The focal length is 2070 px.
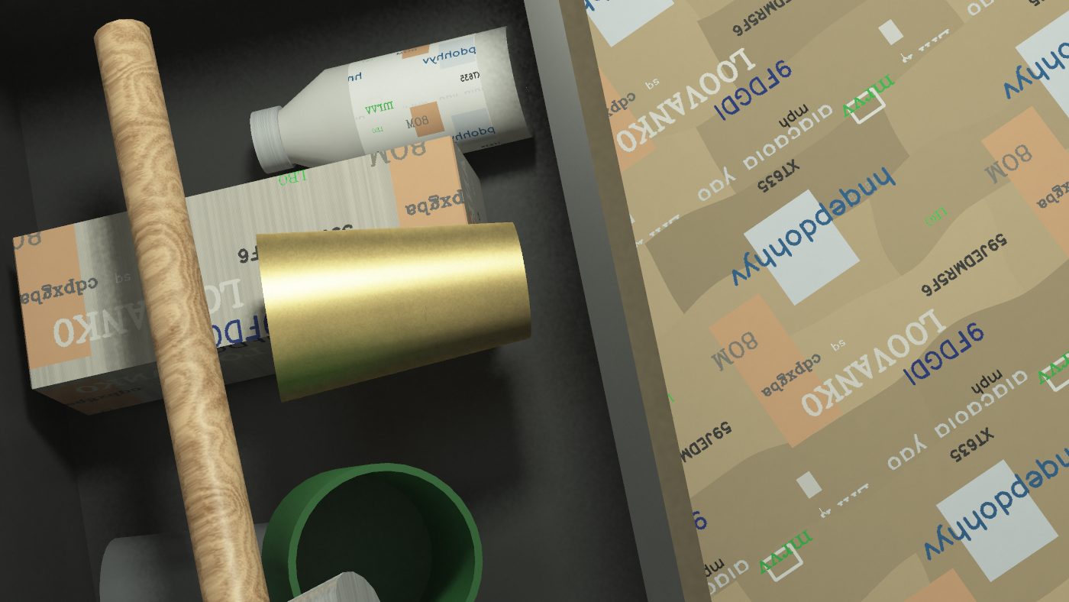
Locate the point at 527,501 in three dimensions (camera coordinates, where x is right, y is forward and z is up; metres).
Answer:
(-0.003, 0.961, -0.093)

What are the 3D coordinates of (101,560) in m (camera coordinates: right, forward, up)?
(-0.207, 0.987, -0.124)

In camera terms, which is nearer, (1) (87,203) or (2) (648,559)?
(2) (648,559)

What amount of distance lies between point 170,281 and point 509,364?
198mm

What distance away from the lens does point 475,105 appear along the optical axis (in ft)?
3.094

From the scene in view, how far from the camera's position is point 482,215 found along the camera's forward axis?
3.175ft

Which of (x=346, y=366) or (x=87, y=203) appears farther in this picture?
(x=87, y=203)

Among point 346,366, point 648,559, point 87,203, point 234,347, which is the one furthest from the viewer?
point 87,203

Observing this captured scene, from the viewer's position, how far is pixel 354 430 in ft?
3.210

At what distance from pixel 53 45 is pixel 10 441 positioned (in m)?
0.215

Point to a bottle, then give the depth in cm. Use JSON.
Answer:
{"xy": [402, 104], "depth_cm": 94.5}

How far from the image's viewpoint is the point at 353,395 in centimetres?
98.1

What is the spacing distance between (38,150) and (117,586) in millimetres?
241

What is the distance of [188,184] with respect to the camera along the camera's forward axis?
1.010 metres

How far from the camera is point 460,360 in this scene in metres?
0.976

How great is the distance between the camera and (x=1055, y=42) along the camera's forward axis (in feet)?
3.155

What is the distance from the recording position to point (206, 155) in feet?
3.316

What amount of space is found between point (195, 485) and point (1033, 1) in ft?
1.489
